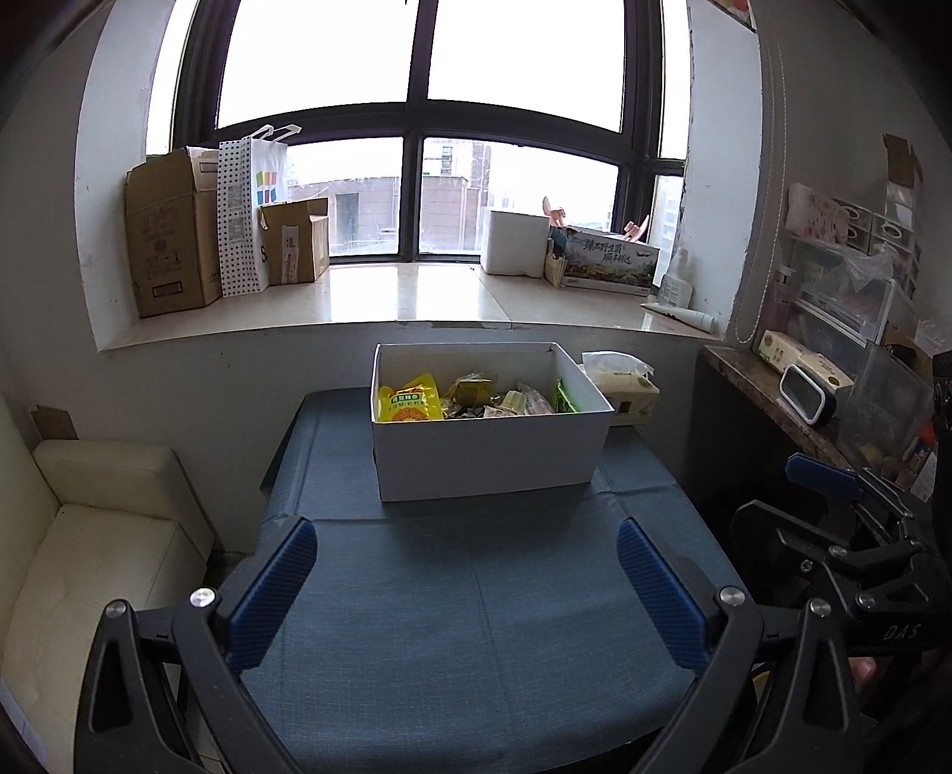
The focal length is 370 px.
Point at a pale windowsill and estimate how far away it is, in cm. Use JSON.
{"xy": [408, 294], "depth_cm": 73.7}
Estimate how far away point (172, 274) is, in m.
0.597
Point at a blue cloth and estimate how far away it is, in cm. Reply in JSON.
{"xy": [461, 635], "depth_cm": 30.0}
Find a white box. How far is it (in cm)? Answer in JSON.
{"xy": [451, 458], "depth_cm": 41.4}
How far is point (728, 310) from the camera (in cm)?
69.2
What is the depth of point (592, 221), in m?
1.086
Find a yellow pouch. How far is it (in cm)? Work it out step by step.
Pixel: (415, 401)
Opposite edges: (378, 401), (438, 396)
Size in the image = √((438 - 378)² + (401 - 396)²) = 60 px
Actual size ≈ 8.0 cm
Depth = focal length · actual size / size in the image = 370 · 8.0 / 60 = 49.3 cm
